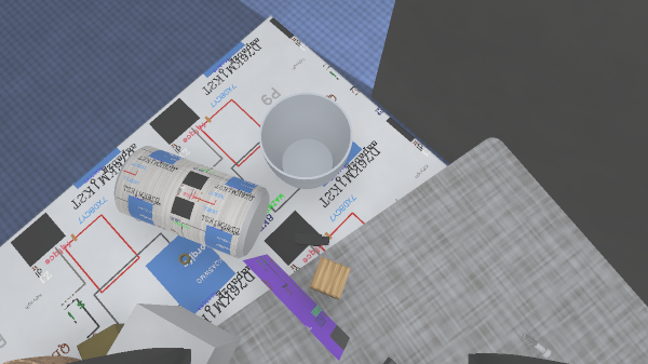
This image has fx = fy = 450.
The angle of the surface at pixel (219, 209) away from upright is 85 deg.
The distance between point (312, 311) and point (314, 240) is 0.067 meters.
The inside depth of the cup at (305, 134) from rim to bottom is 0.071 meters.
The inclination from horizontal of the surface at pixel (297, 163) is 0 deg.
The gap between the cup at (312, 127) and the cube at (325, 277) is 0.061 meters.
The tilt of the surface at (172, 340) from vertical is 90 deg.
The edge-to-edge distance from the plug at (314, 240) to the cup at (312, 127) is 0.041 meters.
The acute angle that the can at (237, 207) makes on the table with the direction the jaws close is 20 deg.
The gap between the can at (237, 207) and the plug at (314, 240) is 0.032 meters.
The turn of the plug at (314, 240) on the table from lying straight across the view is 4 deg.
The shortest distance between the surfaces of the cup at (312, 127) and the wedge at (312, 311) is 0.067 meters.
